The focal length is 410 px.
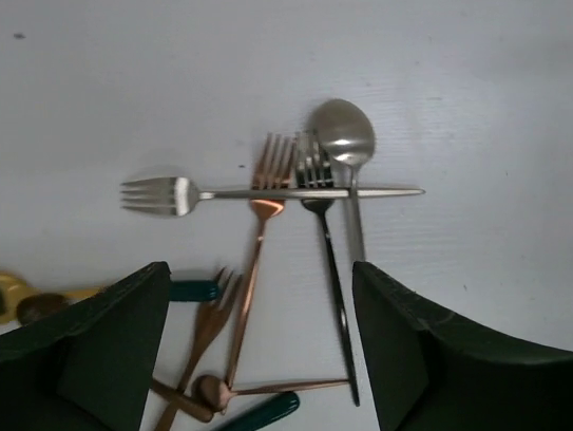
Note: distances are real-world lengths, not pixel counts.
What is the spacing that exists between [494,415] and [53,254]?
308mm

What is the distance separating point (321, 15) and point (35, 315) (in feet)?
0.962

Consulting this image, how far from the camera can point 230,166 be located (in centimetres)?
30.0

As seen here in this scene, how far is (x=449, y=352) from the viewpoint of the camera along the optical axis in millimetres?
68

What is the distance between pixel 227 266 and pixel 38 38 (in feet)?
0.679

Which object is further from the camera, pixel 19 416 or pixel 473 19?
pixel 473 19

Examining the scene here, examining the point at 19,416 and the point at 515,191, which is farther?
the point at 515,191

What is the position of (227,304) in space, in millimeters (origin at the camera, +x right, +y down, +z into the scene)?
(-44, 66, 304)

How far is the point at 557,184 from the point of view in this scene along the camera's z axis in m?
0.326

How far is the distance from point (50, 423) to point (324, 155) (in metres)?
0.258

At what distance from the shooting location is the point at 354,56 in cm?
30.3

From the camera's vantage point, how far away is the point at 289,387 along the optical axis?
1.034ft

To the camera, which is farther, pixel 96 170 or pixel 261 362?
pixel 261 362

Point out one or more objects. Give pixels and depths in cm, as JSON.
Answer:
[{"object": "green handle", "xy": [250, 420], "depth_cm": 30.8}, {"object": "silver spoon", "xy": [343, 133], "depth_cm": 30.3}, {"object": "silver fork", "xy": [159, 192], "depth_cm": 29.6}, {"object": "copper fork", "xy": [269, 168], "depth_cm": 30.2}]

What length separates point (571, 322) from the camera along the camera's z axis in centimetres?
33.6

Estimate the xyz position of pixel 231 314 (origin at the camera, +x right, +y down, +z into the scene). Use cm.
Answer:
(-4.1, 7.4, 30.7)

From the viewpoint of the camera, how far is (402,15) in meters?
0.305

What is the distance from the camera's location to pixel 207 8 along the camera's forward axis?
291 mm
